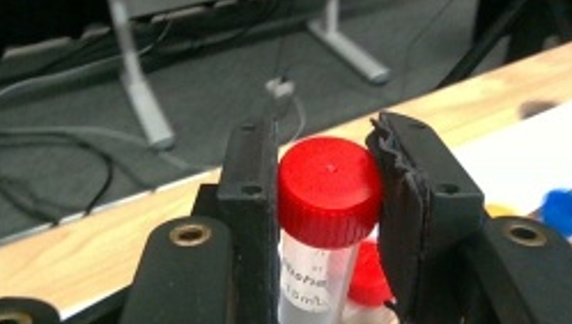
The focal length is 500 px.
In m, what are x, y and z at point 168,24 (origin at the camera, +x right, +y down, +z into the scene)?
(-0.480, -0.565, 2.014)

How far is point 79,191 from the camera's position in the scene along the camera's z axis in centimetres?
131.0

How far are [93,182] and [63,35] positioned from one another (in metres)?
0.91

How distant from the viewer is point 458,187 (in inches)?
3.04

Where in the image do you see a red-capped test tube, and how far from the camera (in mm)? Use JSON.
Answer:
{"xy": [315, 253], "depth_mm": 98}

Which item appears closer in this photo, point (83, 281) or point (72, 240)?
point (83, 281)

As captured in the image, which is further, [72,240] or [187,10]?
[187,10]

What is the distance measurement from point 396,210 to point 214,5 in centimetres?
222.4

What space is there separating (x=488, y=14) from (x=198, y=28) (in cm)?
110.2

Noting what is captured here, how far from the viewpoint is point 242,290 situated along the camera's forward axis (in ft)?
0.27

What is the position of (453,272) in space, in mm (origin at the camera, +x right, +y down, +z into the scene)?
(27, 17, 80)

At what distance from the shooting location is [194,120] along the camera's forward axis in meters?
1.54

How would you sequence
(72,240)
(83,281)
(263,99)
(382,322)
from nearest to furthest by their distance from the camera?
(382,322) < (83,281) < (72,240) < (263,99)

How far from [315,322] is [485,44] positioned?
1.55 meters

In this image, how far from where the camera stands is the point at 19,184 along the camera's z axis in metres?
1.34

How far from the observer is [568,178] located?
38.2 cm

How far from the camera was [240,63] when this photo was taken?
1.80 meters

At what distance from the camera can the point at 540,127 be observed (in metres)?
0.43
